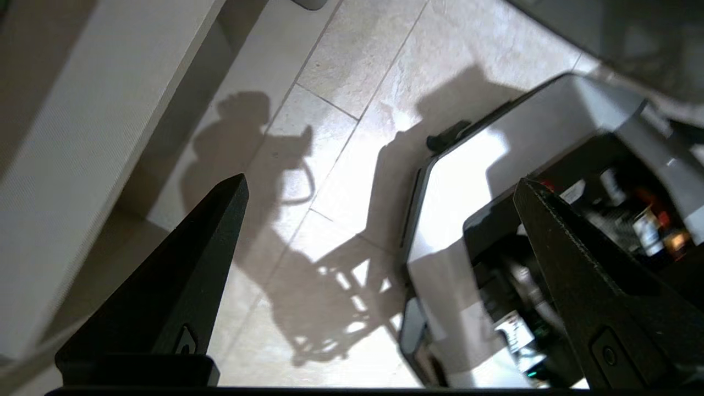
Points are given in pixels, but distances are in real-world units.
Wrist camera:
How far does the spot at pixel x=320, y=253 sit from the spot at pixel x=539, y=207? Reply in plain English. Around 64.3 cm.
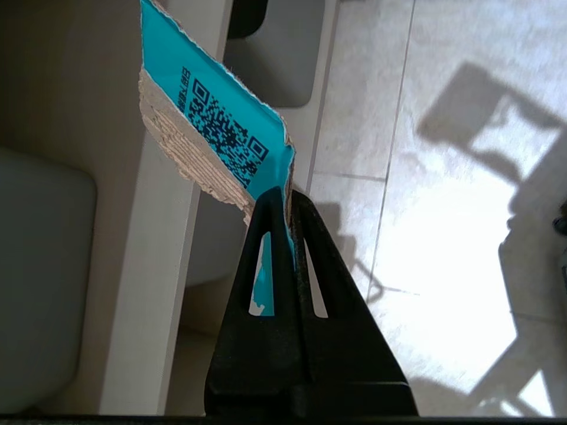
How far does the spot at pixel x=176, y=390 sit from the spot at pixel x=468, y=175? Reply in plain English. Around 59.9 cm.
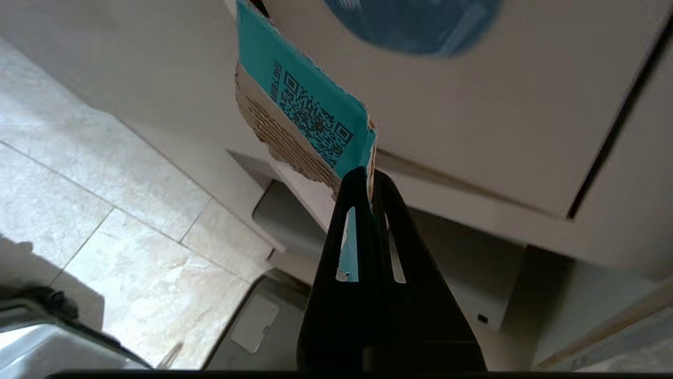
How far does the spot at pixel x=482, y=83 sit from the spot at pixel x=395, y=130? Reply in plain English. Around 8.4 cm.
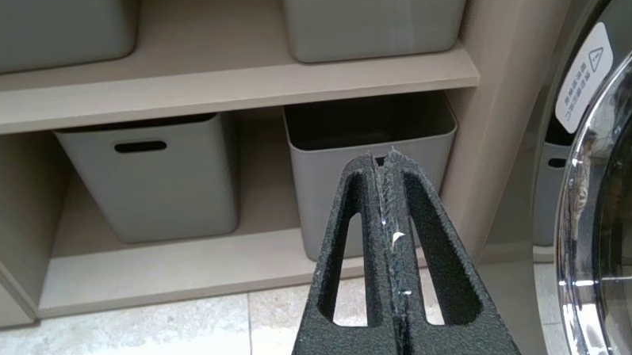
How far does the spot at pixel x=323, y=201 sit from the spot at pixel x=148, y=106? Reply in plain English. Around 30.4 cm.
